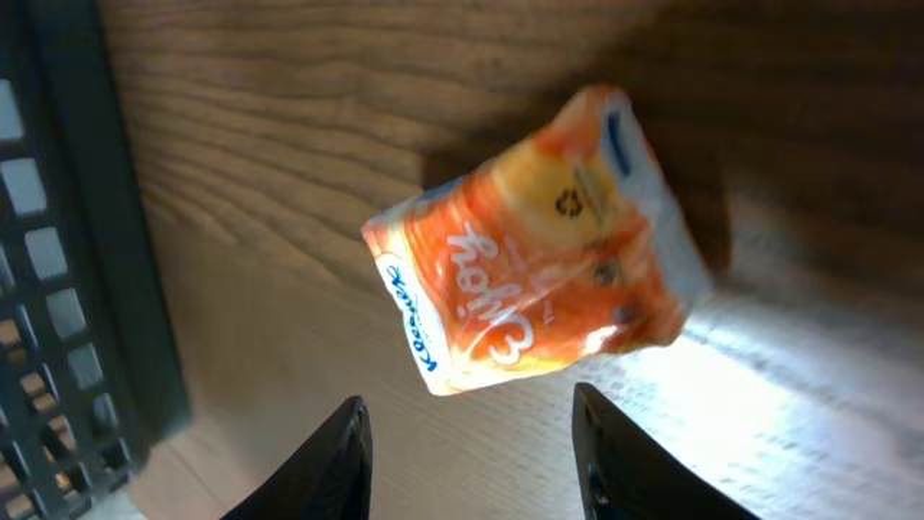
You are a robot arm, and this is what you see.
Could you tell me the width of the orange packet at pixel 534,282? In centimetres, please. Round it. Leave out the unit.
4

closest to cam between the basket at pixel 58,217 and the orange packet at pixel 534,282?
orange packet

